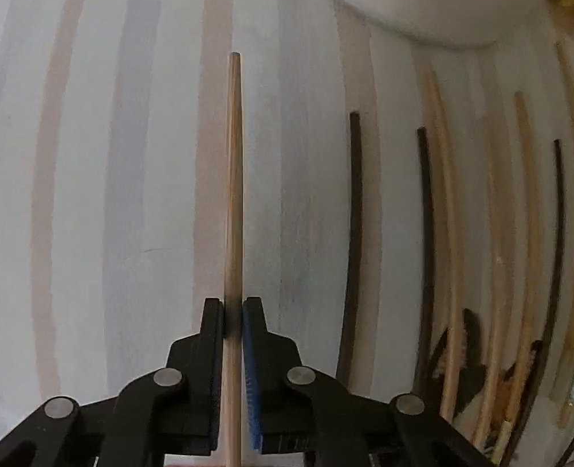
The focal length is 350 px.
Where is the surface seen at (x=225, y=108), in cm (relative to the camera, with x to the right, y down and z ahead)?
(-2.2, -4.8, 12.6)

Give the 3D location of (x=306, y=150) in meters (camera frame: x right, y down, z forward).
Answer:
(0.008, -0.031, 0.130)

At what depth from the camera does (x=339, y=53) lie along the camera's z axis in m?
0.132

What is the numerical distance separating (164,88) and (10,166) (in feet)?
0.253

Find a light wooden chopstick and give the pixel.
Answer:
(233,182)

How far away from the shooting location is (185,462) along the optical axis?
0.123 m

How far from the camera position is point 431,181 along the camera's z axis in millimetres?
137

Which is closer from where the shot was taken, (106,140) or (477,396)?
(106,140)

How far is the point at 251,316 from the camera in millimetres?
101

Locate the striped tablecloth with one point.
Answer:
(27, 171)

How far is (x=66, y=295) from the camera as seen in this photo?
0.388 feet

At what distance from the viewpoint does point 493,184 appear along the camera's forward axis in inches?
5.57

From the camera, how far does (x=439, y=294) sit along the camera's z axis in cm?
13.8

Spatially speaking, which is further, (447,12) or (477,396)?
(477,396)

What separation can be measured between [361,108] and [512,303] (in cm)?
11.8

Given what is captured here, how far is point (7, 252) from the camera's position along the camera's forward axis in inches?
4.49

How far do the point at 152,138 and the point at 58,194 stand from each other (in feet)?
0.149
